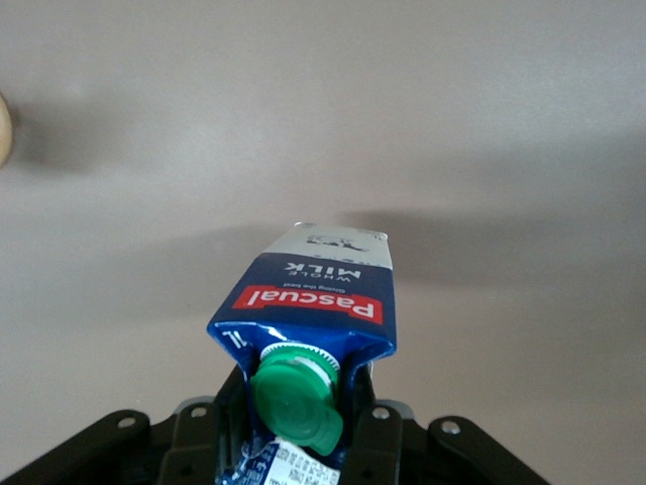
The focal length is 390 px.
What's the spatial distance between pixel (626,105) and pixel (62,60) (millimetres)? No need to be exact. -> Taking depth into account, pixel (626,105) and pixel (62,60) are 583 millimeters apart.
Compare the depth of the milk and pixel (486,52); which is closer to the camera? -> Looking at the milk and pixel (486,52), the camera sits closer to the milk.
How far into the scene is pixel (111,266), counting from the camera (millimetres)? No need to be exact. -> The depth of pixel (111,266) is 462 millimeters.
